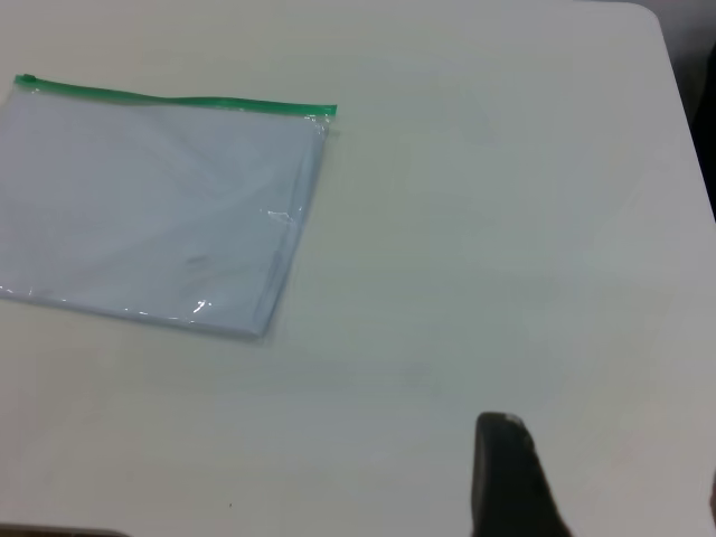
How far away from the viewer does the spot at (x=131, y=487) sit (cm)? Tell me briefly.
Along the camera's viewing axis, the spot at (x=131, y=487) is 46.4 cm out.
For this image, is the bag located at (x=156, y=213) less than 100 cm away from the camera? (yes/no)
yes
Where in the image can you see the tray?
No tray in view, so I can't say.
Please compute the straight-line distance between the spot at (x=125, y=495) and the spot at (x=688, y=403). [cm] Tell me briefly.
The estimated distance from the spot at (x=688, y=403) to the spot at (x=125, y=495) is 39.8 cm.
